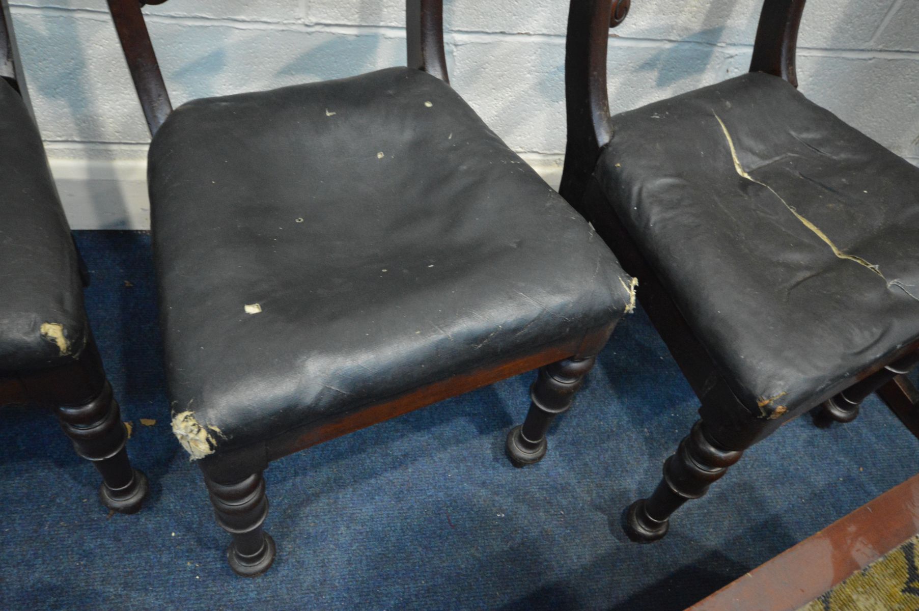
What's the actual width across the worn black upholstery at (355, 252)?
about 482 mm
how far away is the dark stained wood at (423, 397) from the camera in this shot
about 955 mm
